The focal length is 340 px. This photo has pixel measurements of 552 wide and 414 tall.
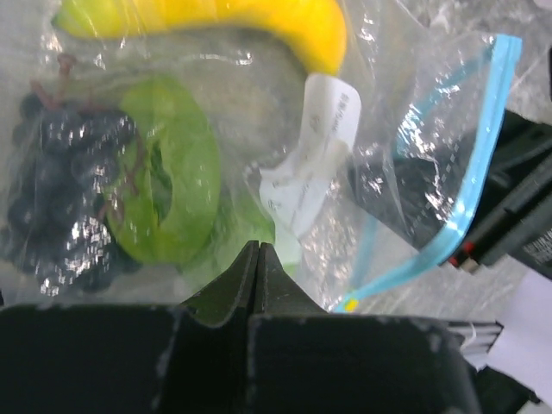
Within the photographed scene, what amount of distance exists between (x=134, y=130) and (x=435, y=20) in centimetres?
25.8

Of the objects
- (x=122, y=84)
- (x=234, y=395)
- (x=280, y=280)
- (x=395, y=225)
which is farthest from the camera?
(x=395, y=225)

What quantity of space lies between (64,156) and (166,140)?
44 mm

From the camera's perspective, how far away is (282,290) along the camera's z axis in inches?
3.61

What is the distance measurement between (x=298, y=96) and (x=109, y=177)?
0.14 meters

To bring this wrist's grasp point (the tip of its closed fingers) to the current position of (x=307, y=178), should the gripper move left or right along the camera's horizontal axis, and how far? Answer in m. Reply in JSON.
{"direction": "right", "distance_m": 0.025}

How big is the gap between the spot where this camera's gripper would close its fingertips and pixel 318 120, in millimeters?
75

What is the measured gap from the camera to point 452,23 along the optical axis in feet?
0.93

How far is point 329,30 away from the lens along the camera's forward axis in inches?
7.84

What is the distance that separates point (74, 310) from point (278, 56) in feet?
0.70

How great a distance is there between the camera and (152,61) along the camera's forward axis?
0.599 ft

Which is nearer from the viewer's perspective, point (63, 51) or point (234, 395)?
point (234, 395)

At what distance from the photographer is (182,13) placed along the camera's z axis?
16.2 cm

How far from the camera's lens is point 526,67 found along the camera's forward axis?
36.6 cm

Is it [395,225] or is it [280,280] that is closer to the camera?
[280,280]

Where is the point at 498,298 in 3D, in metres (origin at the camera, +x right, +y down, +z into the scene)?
(0.427, 0.171, 0.635)

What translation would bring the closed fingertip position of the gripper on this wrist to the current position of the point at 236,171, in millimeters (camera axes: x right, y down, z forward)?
(-21, -44, 89)

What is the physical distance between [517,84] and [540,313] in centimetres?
53.4

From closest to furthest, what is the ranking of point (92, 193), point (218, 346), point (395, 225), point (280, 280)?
point (218, 346) → point (280, 280) → point (92, 193) → point (395, 225)

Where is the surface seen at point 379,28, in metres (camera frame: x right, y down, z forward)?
(0.077, -0.134, 0.248)

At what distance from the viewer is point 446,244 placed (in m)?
0.20

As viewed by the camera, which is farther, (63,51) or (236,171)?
(236,171)

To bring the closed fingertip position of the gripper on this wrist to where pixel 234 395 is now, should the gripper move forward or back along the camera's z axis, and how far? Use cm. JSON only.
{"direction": "back", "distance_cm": 8.1}

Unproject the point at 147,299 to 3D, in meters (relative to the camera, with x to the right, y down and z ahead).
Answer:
(-0.089, 0.063, 0.234)

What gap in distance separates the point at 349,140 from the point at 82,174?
0.13m

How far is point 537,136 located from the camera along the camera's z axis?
0.19 m

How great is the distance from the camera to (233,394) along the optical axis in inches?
2.65
